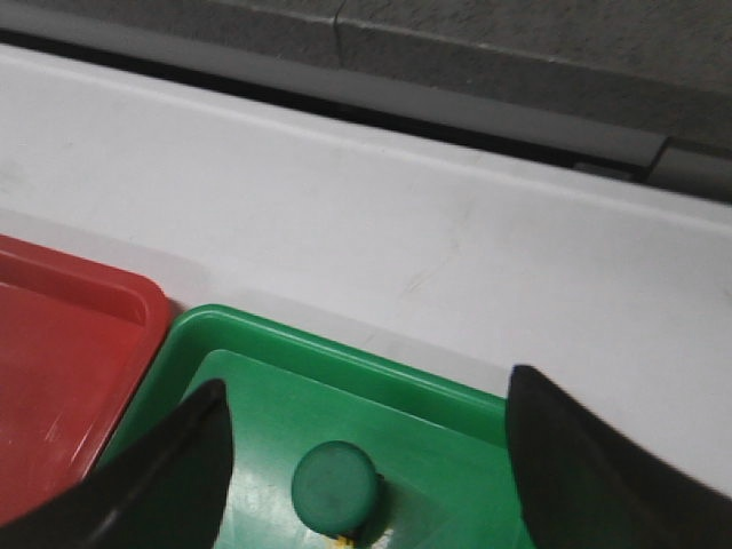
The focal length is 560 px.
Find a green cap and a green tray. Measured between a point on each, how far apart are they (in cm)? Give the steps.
Green cap: at (336, 479), depth ≈ 24.8 cm
Green tray: at (303, 389), depth ≈ 34.7 cm
Difference across the image ≈ 3.0 cm
Depth difference = 34.7 − 24.8 = 9.9 cm
Distance = √(difference across the image² + depth difference²) = √(3.0² + 9.9²) = 10.3 cm
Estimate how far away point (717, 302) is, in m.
0.36
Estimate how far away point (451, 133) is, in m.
0.44
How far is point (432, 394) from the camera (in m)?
0.32
